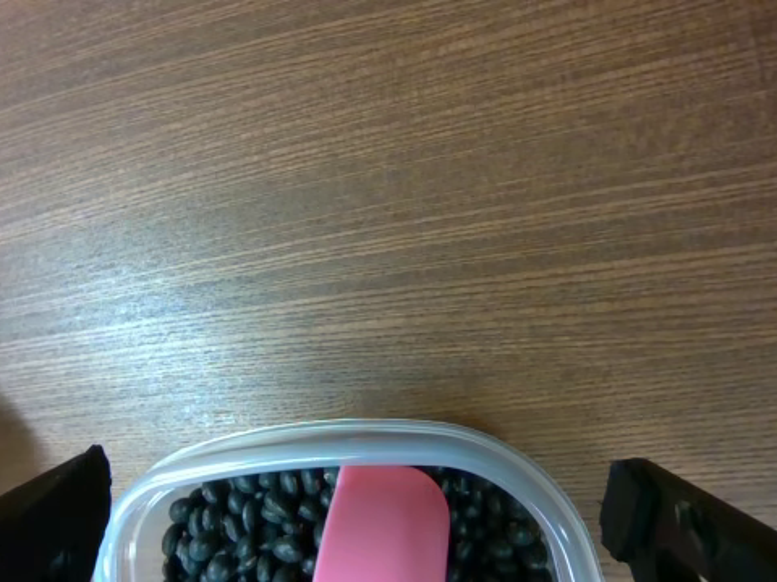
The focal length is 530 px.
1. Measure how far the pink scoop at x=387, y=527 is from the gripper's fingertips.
6.2 cm
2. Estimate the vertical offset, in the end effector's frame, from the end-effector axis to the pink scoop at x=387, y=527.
down by 5.1 cm
